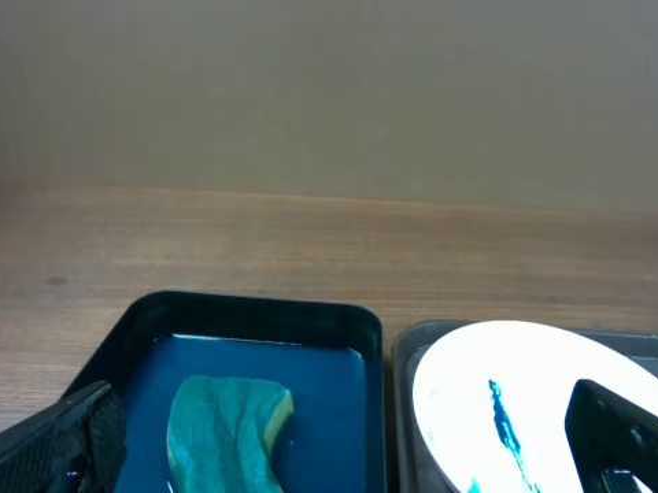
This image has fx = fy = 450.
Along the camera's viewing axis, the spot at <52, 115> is 23.0 in out.
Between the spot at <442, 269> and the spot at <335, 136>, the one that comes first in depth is the spot at <442, 269>.
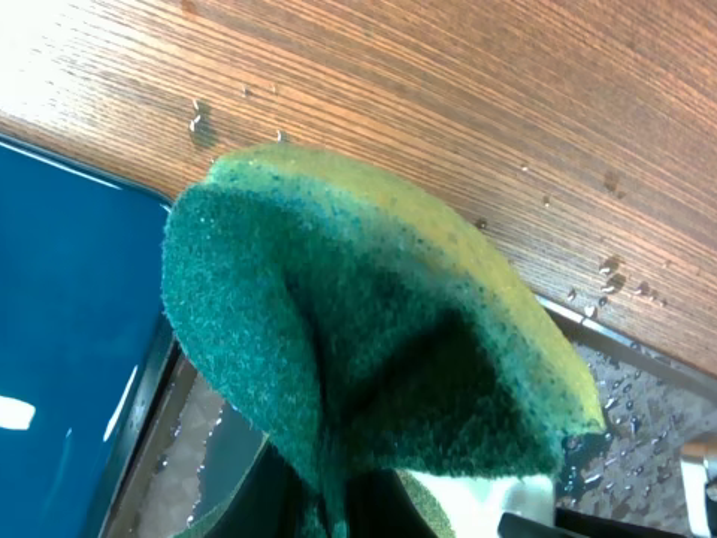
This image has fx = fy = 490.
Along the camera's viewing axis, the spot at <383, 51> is 8.3 in out.
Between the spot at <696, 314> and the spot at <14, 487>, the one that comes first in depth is the spot at <14, 487>.
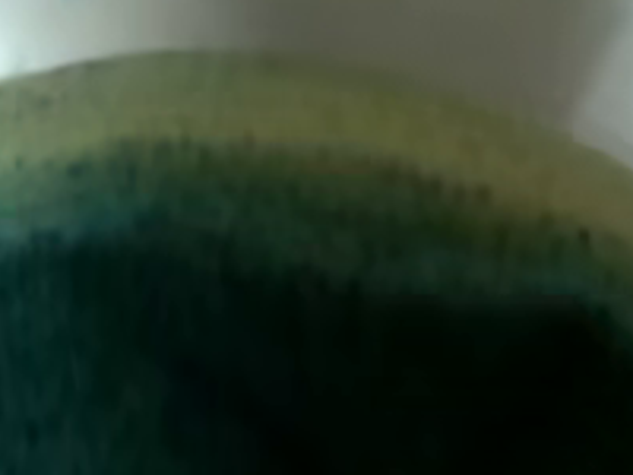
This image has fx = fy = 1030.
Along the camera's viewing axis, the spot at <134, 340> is 3.3 in out.
